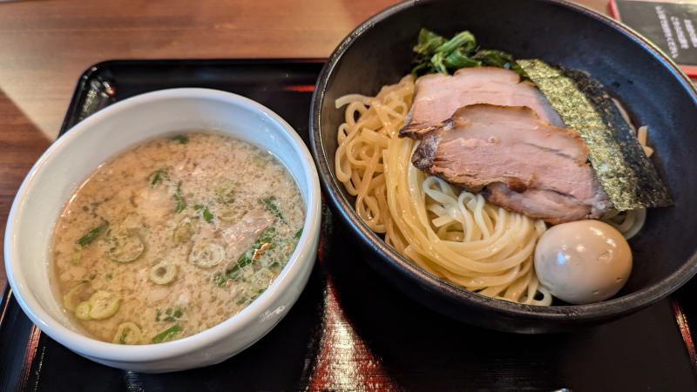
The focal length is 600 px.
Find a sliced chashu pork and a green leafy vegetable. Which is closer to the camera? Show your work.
Sliced chashu pork: at (515, 163), depth: about 29.1 cm
Green leafy vegetable: at (456, 55), depth: about 33.5 cm
Compare the depths: 29.1 < 33.5
Closer: sliced chashu pork
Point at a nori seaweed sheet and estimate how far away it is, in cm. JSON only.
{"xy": [601, 136], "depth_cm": 29.9}
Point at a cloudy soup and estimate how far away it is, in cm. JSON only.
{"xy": [173, 237], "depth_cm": 25.8}
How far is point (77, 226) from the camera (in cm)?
26.5
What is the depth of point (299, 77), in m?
0.36
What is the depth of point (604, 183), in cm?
28.2
